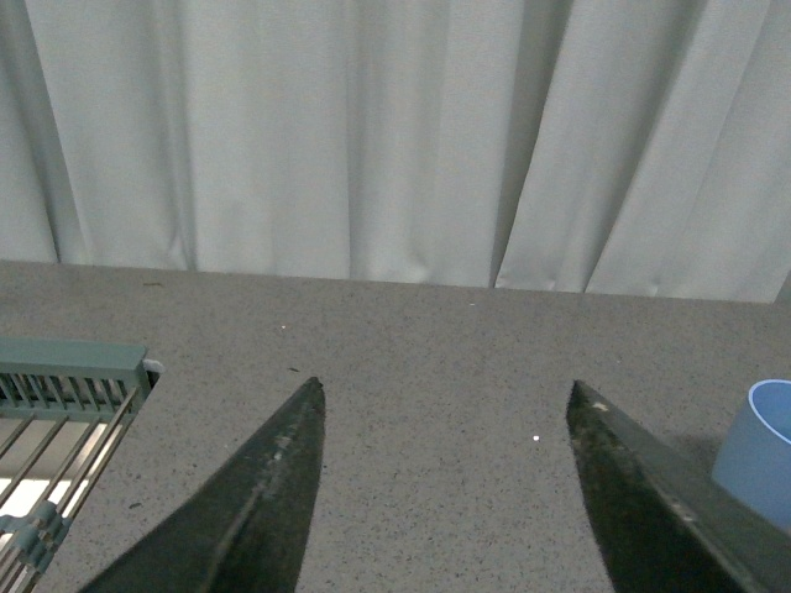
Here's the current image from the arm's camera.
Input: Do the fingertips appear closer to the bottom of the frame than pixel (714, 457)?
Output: no
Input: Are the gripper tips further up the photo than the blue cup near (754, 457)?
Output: yes
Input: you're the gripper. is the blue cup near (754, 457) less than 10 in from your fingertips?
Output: no
